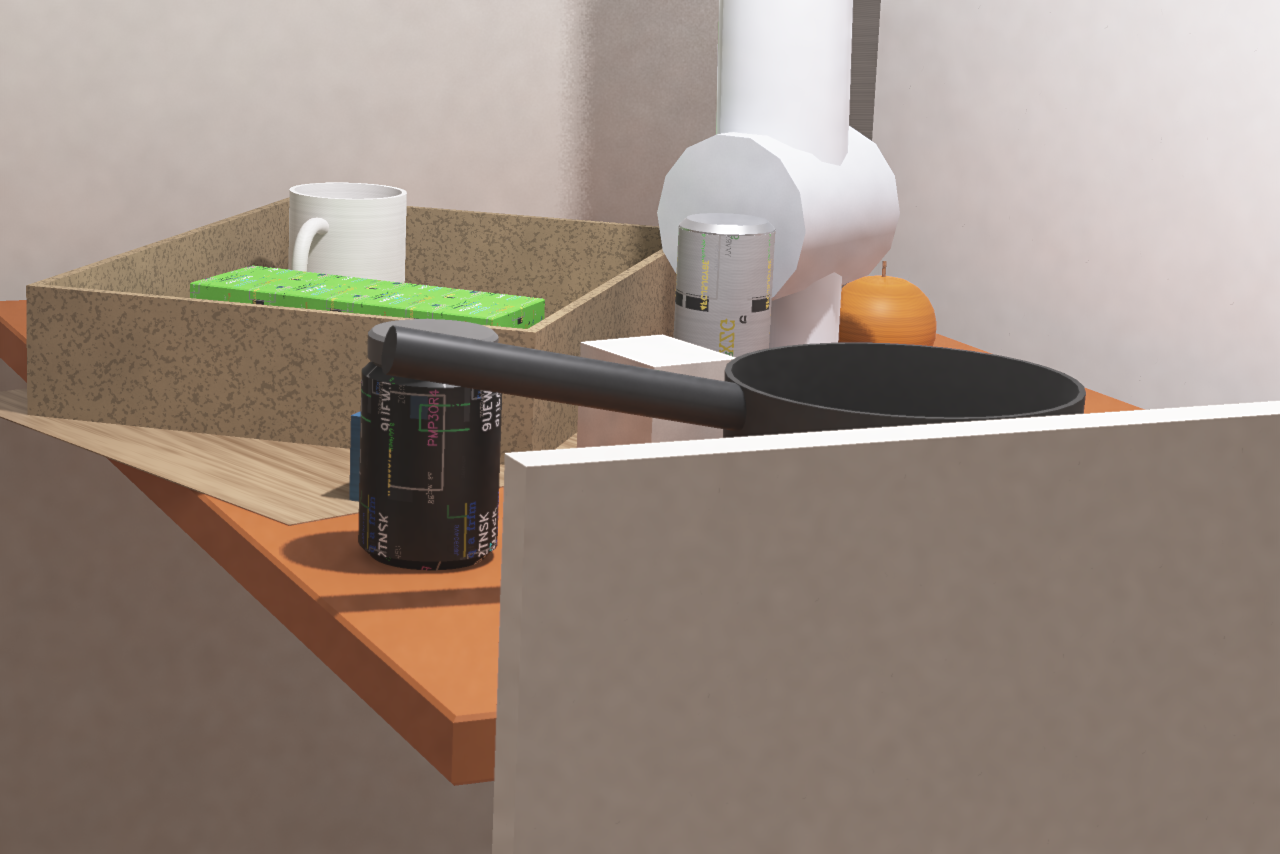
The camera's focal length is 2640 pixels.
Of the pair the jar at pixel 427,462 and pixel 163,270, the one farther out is pixel 163,270.
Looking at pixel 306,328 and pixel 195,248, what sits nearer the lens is pixel 306,328.
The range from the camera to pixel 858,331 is 1.67 m.
